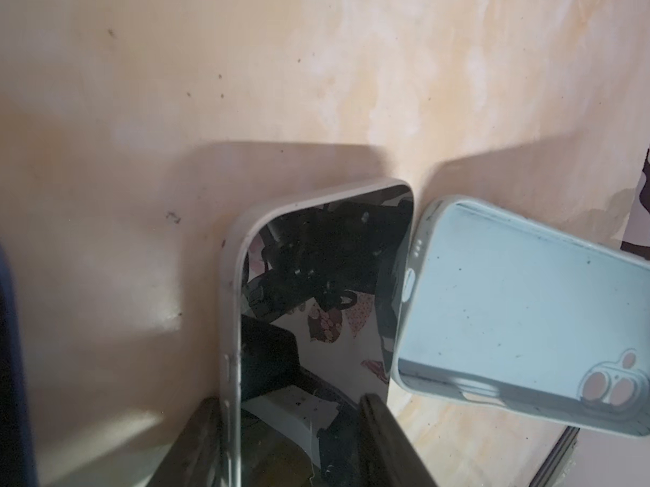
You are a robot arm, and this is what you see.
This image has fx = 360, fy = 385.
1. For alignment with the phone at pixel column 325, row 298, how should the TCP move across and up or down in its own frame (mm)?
It's 11 millimetres to the right and 23 millimetres up.
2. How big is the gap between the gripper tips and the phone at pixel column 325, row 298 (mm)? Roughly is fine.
Around 32 millimetres, I'd say.
